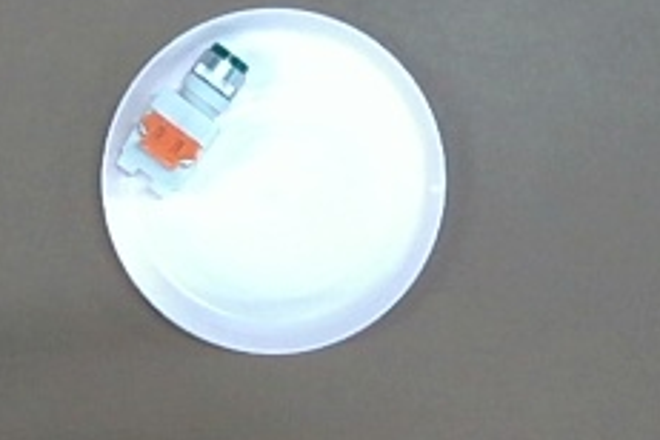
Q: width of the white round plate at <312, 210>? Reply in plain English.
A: It's about 18.6 cm across.
